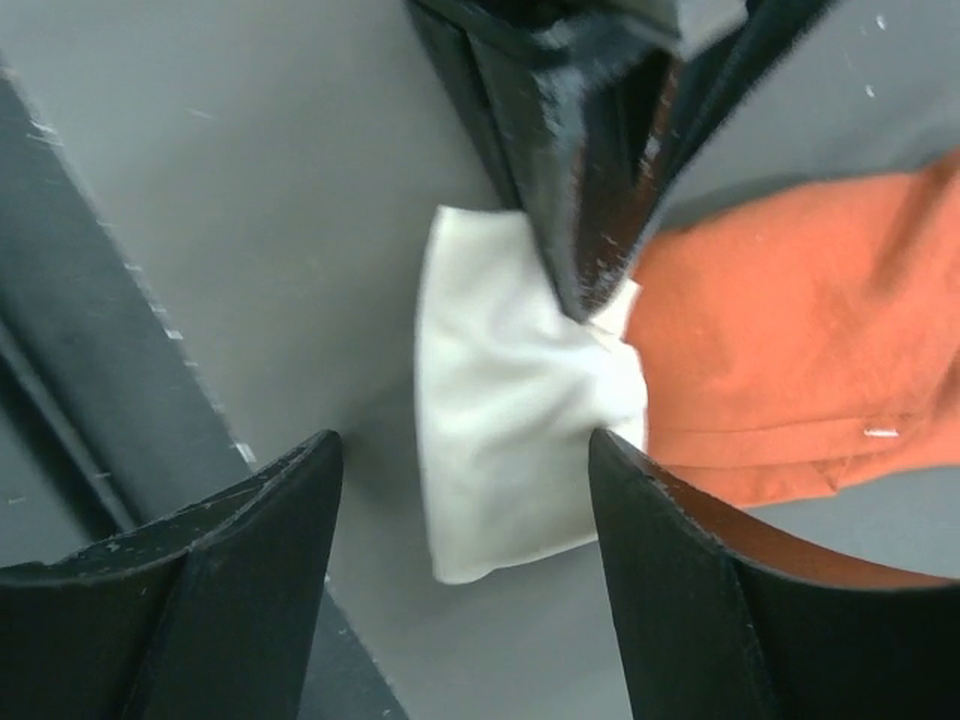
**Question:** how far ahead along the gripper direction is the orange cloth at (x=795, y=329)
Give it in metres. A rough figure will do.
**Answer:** 0.03 m

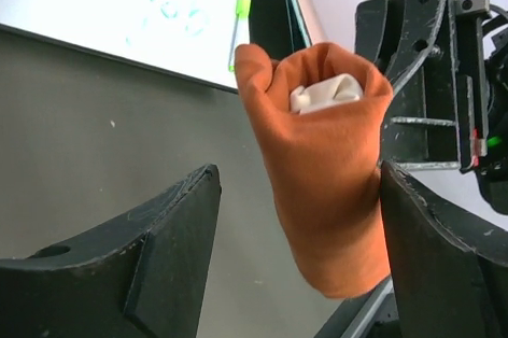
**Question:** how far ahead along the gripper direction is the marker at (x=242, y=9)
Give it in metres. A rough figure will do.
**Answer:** 0.37 m

